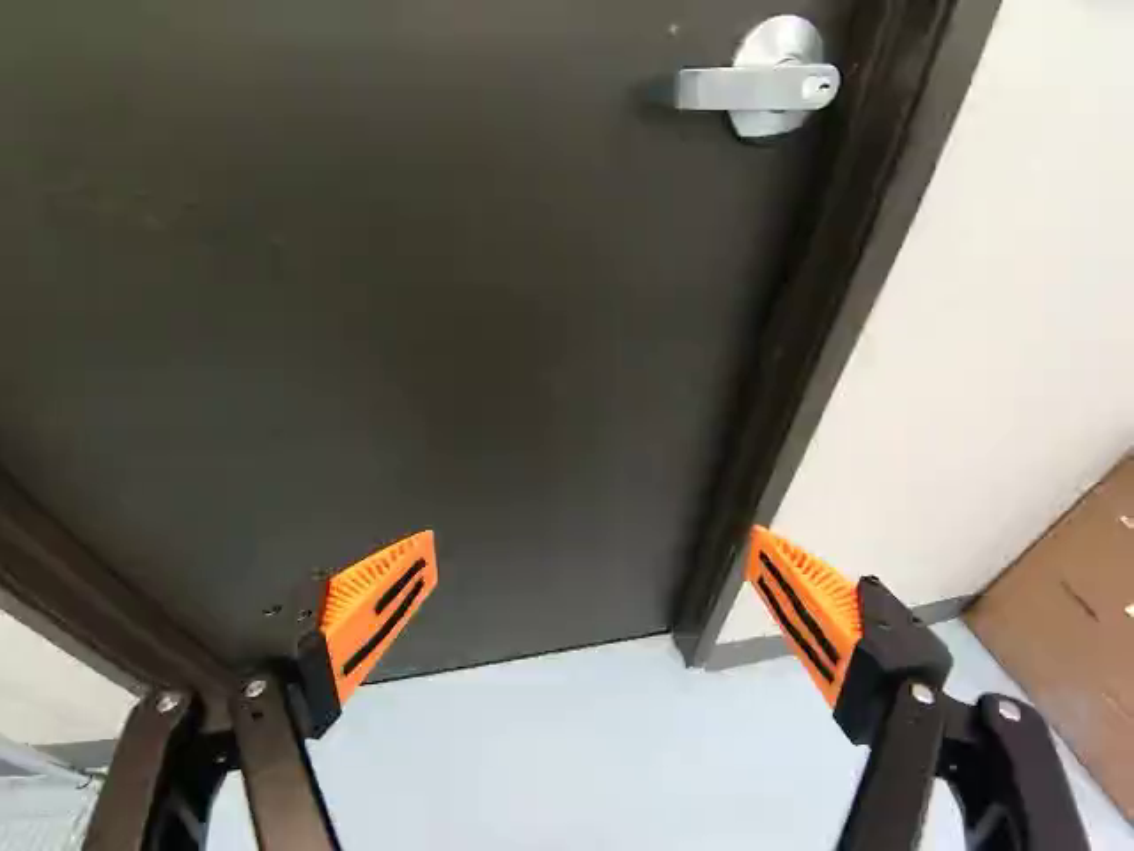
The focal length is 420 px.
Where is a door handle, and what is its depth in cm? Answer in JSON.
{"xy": [776, 80], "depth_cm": 29.9}
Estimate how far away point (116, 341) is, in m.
0.399
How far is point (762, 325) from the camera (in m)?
0.505
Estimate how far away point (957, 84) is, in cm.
30.0
